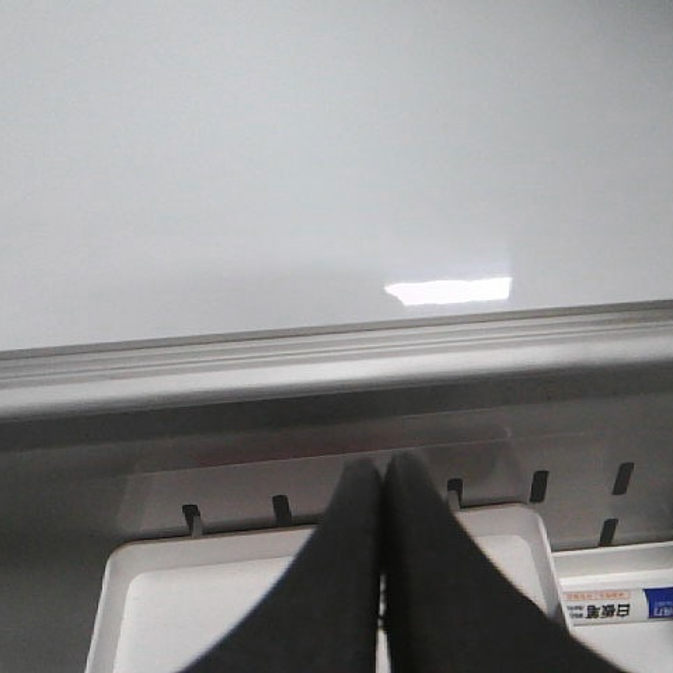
**Question:** For a person standing where the camera is and facing the same way, which hand, right or left, is farther from the labelled box @ column 633, row 607?
a) right
b) left
**Answer:** b)

**Question:** Which half of the photo, left or right, would you crop off to keep the part of the small white tray @ column 185, row 596?
a) left
b) right
**Answer:** b)

**Question:** Does dragging the labelled box @ column 633, row 607 rightward take it away from the middle of the image?
a) no
b) yes
**Answer:** b)

